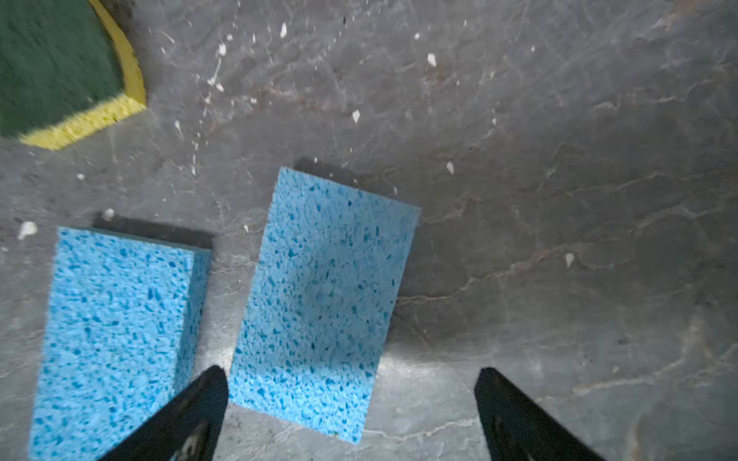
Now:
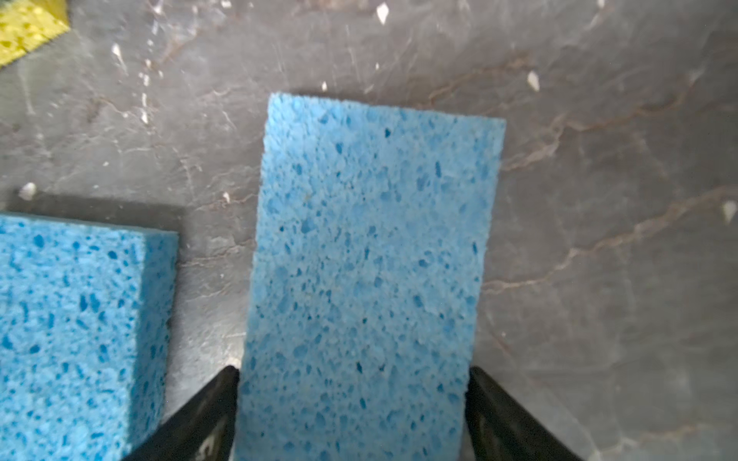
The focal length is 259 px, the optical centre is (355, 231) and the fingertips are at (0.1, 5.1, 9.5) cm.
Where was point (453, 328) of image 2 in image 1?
[373, 330]
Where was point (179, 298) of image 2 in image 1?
[209, 294]
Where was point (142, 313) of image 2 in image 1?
[188, 303]
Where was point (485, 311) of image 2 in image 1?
[413, 314]
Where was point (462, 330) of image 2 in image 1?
[379, 332]
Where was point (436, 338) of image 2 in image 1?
[362, 335]
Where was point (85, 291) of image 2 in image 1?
[152, 287]
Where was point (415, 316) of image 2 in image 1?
[352, 319]
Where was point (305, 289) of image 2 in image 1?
[286, 292]
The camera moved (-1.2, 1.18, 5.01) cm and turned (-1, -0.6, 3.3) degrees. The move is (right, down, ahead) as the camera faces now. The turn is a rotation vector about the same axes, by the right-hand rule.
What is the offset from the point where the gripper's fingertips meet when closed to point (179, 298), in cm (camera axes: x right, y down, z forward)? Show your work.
Match in image 1: (209, 294)
Lens distortion: small
With the camera's turn undone = (209, 294) rotated by (1, 0.6, -3.3) degrees = (217, 297)
Shift in x = 217 − 179 = 38 px
Pixels from centre = 217 − 355 = -138 px
Depth = (focal length × move right − pixels from centre × move ahead) / shift = (259 × (-1.2) − (-138) × 5.01) / 38 = (-310.8 − (-691.38)) / 38 = 380.58 / 38 = 10.0 cm
Right of the camera ≈ -6.8 cm
Down from the camera ≈ 2.4 cm
From the fingertips = (right, down, depth) − fingertips = (-6.8, 2.4, 10.0) − (0.1, 5.1, 9.5) = (-6.9, -2.7, 0.5) cm
Between the fingers? no
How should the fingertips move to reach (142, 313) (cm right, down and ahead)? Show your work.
Match in image 1: (188, 303)
Lens distortion: small
With the camera's turn undone = (188, 303) rotated by (1, 0.6, -3.3) degrees = (197, 307)
Shift in x = 197 − 142 = 55 px
Pixels from centre = 197 − 355 = -158 px
Depth = (focal length × move right − pixels from centre × move ahead) / shift = (259 × (-1.2) − (-158) × 5.01) / 55 = (-310.8 − (-791.58)) / 55 = 480.78 / 55 = 8.7 cm
Right of the camera ≈ -7.2 cm
Down from the camera ≈ 2.6 cm
From the fingertips = (right, down, depth) − fingertips = (-7.2, 2.6, 8.7) − (0.1, 5.1, 9.5) = (-7.3, -2.5, -0.8) cm
Between the fingers? no
